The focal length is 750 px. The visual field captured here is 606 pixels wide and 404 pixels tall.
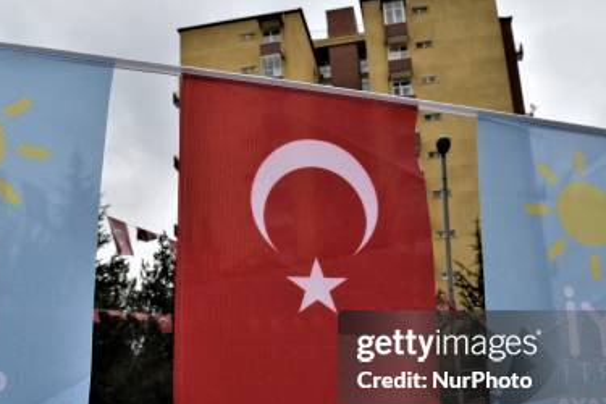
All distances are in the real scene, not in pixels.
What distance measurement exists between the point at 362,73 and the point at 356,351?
55591mm

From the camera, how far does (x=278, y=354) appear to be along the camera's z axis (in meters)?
4.11

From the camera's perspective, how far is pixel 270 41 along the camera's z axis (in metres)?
55.1

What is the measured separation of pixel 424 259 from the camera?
4413 millimetres

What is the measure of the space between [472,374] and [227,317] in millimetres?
1647

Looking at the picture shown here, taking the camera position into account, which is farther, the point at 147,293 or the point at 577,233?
the point at 147,293

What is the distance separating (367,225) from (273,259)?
0.58 meters

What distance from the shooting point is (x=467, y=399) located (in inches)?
197

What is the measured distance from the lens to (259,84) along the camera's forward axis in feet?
14.6

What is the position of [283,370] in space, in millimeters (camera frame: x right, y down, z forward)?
(-106, 927, 4090)

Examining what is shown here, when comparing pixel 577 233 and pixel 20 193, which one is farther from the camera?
pixel 577 233

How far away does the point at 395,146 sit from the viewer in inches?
178

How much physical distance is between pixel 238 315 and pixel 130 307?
31992mm

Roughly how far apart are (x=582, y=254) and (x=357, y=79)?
53.5m

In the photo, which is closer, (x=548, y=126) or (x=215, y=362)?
(x=215, y=362)

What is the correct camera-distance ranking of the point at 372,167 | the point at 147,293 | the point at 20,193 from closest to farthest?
the point at 20,193
the point at 372,167
the point at 147,293

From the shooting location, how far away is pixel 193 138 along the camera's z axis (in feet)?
14.1

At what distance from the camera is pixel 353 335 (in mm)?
4200

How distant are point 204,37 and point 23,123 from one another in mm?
53987

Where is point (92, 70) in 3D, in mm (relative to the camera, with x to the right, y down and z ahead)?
(-1143, -716, 4075)

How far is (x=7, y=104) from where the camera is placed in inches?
153

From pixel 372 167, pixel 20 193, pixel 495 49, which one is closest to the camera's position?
pixel 20 193

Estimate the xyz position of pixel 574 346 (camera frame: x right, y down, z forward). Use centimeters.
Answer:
(162, 87, 459)
